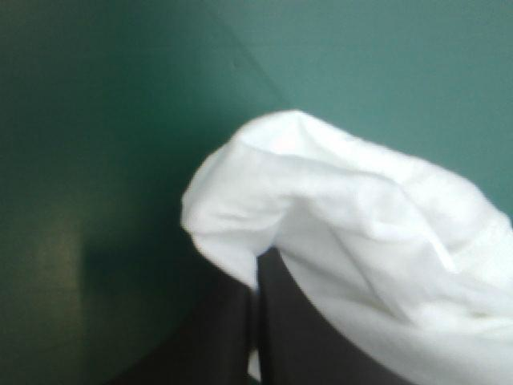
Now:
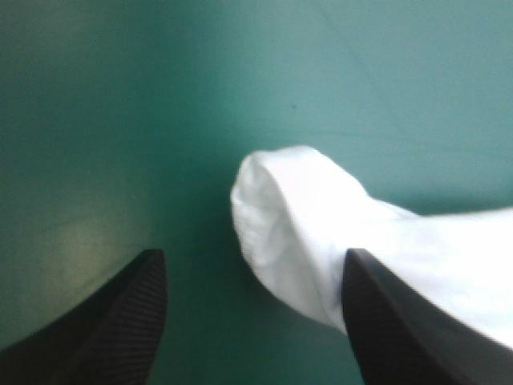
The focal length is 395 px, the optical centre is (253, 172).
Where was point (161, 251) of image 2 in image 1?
on the gripper
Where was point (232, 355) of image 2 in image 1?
out of view
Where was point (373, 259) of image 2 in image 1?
on the gripper
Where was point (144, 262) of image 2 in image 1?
on the gripper
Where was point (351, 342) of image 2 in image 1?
on the gripper
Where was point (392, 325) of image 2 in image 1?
on the gripper
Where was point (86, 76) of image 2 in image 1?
out of view
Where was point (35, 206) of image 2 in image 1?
out of view
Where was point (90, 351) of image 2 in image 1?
on the gripper
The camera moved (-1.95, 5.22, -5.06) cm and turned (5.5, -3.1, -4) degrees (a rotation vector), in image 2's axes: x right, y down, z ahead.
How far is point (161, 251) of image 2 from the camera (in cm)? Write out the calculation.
In image 1: it moves with the camera, so can't triangulate
Estimated depth ≈ 11.4 cm
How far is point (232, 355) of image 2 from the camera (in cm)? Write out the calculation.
In image 1: out of view, so can't triangulate
Estimated depth ≈ 17.1 cm
